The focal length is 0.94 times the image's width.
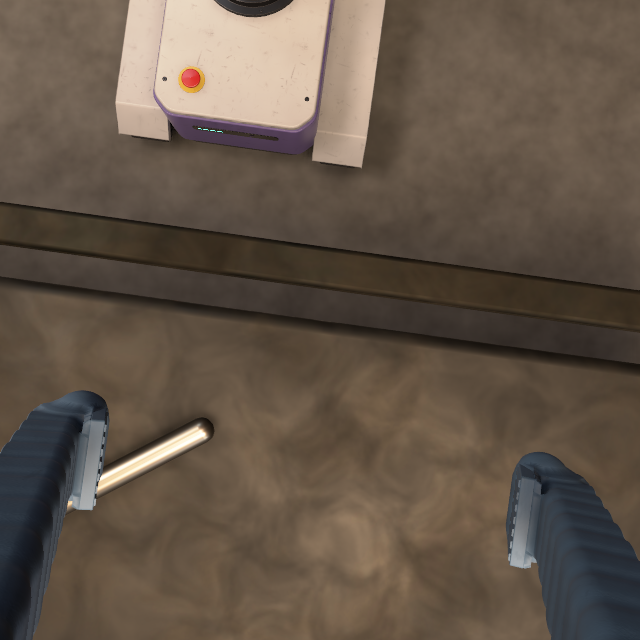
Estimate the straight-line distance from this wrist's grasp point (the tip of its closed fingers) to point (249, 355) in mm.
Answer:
238

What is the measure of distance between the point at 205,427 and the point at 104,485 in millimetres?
95

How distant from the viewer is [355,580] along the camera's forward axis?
522 millimetres

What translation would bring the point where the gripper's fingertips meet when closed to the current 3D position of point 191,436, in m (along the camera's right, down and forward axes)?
(-0.100, 0.023, 0.205)

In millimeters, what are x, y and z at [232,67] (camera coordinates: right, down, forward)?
(-157, -453, 1091)

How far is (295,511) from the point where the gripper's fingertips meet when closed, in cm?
24.6

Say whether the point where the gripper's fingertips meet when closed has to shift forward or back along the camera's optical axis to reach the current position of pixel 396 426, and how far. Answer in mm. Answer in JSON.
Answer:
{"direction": "forward", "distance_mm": 229}

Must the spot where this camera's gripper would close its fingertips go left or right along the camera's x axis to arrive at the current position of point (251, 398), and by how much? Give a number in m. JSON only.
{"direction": "left", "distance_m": 0.053}

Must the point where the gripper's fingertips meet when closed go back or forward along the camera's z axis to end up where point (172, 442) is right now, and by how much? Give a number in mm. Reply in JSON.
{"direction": "forward", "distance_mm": 206}

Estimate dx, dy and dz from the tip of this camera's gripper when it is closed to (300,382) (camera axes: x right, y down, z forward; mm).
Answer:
(-11, -19, 228)

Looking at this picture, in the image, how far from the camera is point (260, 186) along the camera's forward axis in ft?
4.36

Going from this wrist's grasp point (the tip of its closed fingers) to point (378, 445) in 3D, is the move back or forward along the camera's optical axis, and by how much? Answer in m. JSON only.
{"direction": "forward", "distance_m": 0.229}

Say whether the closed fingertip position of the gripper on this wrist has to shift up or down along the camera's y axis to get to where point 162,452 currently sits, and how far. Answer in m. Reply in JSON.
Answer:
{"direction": "down", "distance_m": 0.036}

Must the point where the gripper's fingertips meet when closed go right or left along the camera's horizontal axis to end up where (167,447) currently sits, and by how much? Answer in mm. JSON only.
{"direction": "left", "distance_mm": 120}

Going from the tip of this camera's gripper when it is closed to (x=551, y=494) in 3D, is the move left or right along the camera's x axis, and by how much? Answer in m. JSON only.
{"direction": "right", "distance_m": 0.098}

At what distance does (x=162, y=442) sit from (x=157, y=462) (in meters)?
0.02

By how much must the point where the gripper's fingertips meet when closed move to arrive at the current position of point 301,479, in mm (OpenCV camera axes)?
(-10, 64, 228)

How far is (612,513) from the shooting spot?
1.725 feet

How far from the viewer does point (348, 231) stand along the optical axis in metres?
1.33
